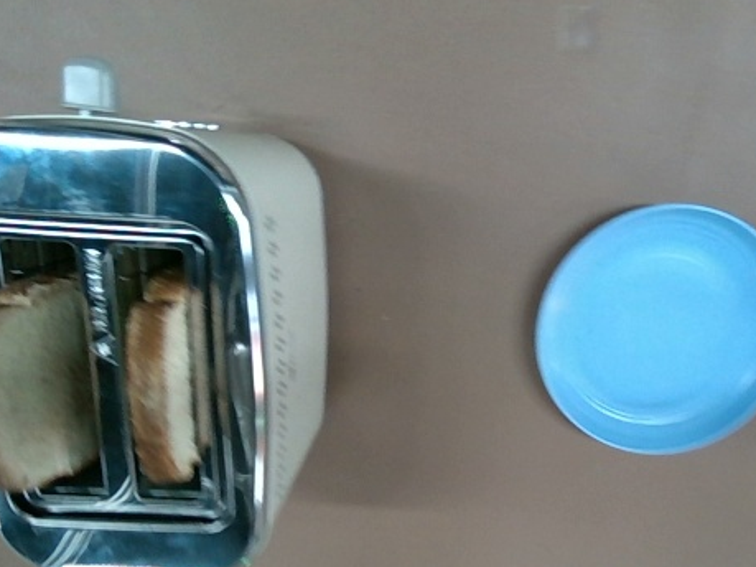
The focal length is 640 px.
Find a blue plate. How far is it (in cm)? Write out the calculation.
Position in the image: (667, 335)
Edge pixels: (667, 205), (667, 452)
Apparent size = 452 − 205 = 247 px
Real size ≈ 19.8 cm
Distance = focal length × real size / apparent size = 640 × 19.8 / 247 = 51.3 cm
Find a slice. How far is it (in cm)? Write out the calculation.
Position in the image: (15, 412)
Edge pixels: (3, 289), (23, 489)
Apparent size = √((23 − 3)² + (489 − 289)²) = 201 px
Real size ≈ 9.7 cm
Distance = focal length × real size / apparent size = 640 × 9.7 / 201 = 30.9 cm
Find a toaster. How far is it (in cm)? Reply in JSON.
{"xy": [104, 201], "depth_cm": 29.3}
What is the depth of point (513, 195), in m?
0.475
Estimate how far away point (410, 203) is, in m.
0.475
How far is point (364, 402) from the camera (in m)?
0.522
